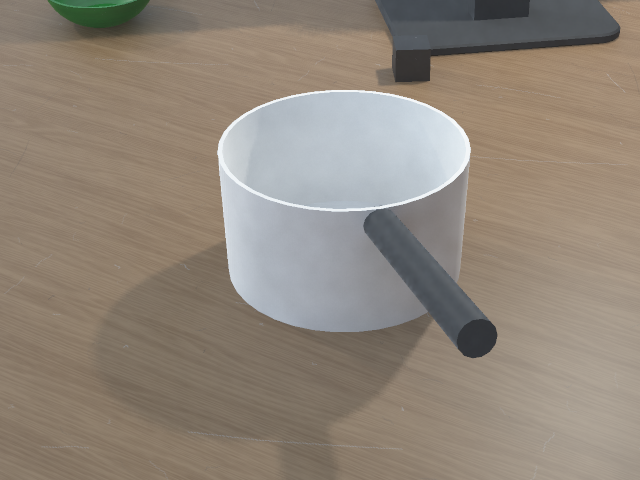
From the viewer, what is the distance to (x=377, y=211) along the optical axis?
2.567ft

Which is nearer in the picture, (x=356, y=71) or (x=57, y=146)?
(x=57, y=146)

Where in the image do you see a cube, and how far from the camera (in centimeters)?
[411,58], 114.0 centimeters

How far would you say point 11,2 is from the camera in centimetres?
132.5

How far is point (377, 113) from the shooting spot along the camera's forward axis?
0.927 meters

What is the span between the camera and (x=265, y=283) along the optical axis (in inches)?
32.99

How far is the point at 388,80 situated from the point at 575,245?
30.4 centimetres

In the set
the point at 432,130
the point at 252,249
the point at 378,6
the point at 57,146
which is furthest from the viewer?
the point at 378,6

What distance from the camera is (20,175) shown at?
1018 millimetres

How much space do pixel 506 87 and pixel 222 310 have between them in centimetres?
41.0

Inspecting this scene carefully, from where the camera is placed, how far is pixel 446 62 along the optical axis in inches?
46.71

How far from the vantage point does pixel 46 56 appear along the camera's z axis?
1.210m

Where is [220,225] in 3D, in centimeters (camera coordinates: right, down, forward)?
(-7.5, -1.1, 95.0)

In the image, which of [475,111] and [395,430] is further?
[475,111]

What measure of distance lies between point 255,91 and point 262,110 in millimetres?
239

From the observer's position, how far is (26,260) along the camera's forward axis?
91.4cm

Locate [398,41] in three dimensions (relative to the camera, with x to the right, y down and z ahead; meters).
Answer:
(0.071, -0.180, 1.151)

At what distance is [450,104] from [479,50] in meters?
0.112
